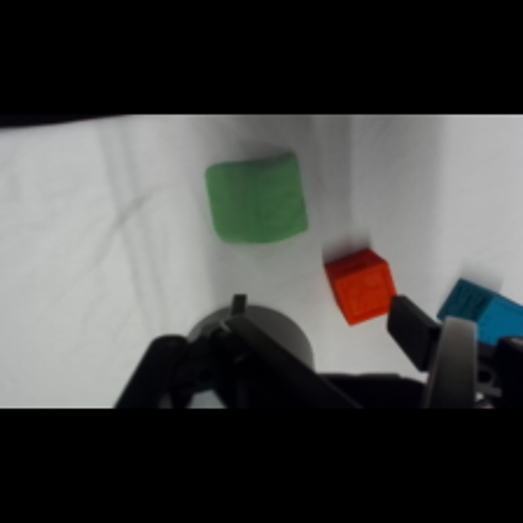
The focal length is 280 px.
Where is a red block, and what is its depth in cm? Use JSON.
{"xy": [360, 283], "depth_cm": 28.5}
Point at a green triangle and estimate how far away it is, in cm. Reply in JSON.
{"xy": [257, 199], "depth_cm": 28.1}
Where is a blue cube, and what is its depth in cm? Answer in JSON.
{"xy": [482, 309], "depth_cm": 29.7}
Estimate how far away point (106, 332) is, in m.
0.35
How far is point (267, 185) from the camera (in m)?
0.28
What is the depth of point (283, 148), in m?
0.30
